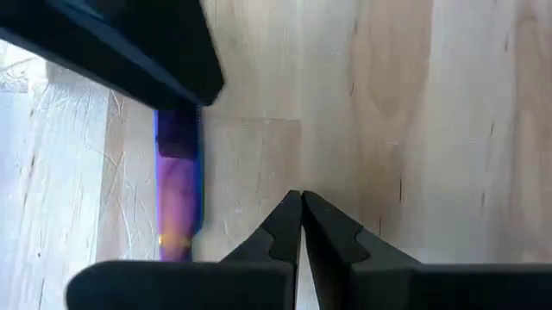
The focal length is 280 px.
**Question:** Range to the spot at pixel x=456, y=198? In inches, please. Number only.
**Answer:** 4.3

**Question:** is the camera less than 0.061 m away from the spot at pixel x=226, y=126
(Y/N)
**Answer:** N.

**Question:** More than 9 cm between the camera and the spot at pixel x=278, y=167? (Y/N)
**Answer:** Y.

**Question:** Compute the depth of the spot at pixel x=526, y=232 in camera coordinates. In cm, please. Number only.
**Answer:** 10.5

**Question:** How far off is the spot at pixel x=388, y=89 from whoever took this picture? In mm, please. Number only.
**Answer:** 113

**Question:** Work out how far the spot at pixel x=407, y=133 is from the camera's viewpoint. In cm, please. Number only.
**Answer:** 11.2

